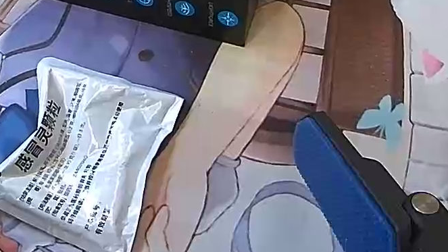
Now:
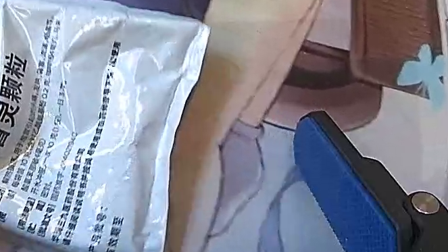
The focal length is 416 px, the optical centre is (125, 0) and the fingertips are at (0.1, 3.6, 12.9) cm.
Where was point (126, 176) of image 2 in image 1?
[116, 184]
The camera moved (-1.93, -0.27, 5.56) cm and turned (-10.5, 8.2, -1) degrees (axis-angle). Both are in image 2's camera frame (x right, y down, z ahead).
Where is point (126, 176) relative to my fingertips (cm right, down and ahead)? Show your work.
Match in image 1: (116, 184)
Lens distortion: too large to triangulate
Estimated depth ≈ 10.6 cm
Right of the camera ≈ 0.0 cm
Down from the camera ≈ 4.8 cm
From the fingertips = (right, down, depth) - fingertips = (0.0, 4.8, 10.6) - (0.1, 3.6, 12.9) = (-0.1, 1.2, -2.3) cm
Would the fingertips close on that exact spot? maybe
